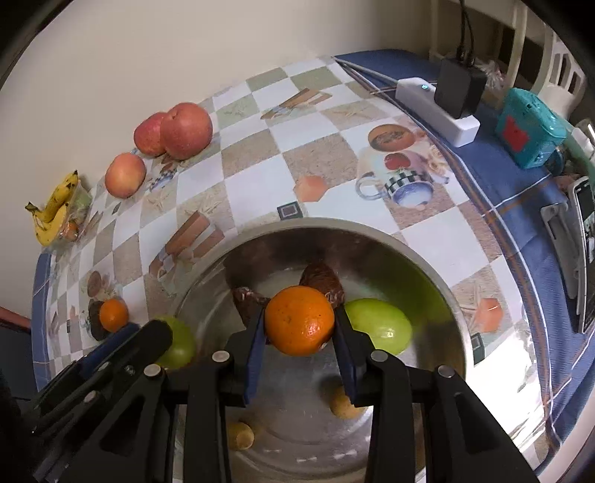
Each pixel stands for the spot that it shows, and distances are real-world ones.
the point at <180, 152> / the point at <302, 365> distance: 28.1 centimetres.
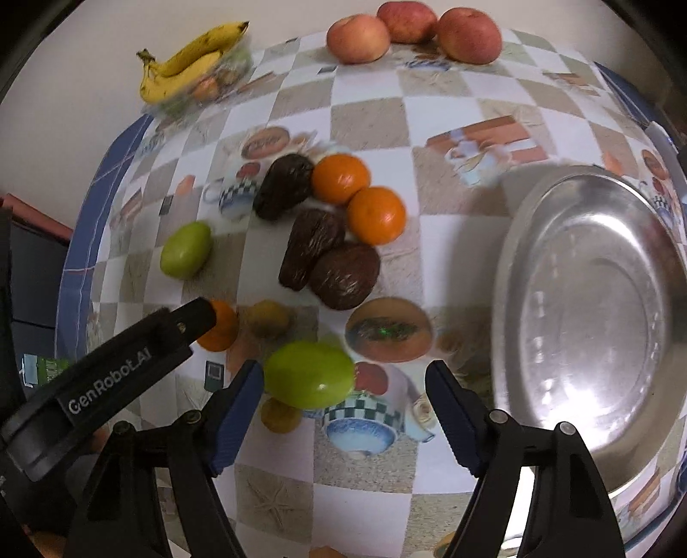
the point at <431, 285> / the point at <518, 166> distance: 12.1 centimetres.
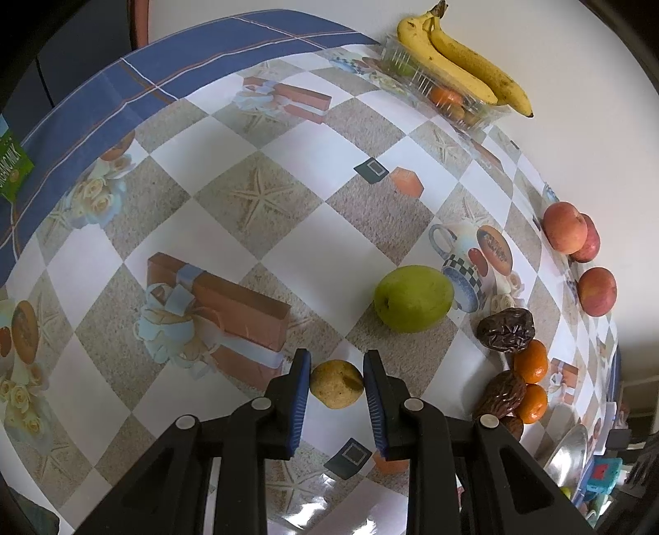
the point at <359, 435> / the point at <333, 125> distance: 23.2 centimetres.
